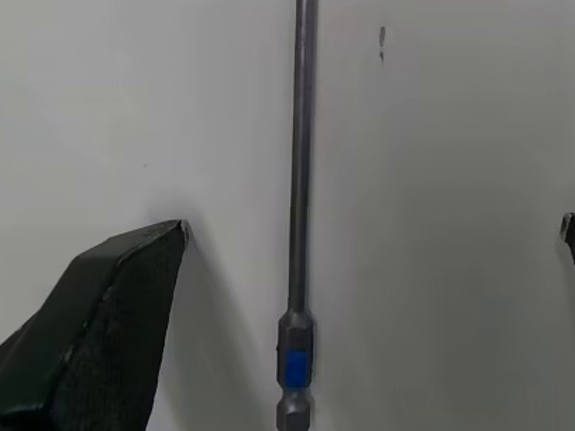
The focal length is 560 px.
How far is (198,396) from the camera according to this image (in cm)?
11.2

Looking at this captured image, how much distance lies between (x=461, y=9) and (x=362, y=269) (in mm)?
51

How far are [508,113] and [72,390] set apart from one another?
84 millimetres

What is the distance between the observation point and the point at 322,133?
0.334 ft

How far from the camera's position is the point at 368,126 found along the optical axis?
0.102 metres

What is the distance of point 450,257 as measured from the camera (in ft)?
0.348

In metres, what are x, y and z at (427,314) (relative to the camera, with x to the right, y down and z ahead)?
(0.027, 0.019, 0.108)

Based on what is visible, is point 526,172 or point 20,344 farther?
point 526,172

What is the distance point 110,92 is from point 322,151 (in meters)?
0.040

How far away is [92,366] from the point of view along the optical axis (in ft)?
0.222

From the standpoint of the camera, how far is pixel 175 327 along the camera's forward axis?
0.109 m

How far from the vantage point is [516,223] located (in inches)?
4.12

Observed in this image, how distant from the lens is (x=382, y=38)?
99 millimetres

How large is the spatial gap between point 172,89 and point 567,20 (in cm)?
7.3

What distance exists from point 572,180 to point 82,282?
0.289 feet

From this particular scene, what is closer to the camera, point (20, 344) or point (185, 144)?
point (20, 344)

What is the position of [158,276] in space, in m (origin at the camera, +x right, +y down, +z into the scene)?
(-0.020, 0.010, 0.090)

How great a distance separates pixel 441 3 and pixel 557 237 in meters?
0.050

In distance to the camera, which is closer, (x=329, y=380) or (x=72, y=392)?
(x=72, y=392)

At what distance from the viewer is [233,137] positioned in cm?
10.3

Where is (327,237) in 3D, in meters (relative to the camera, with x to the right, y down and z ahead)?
(0.008, 0.004, 0.105)
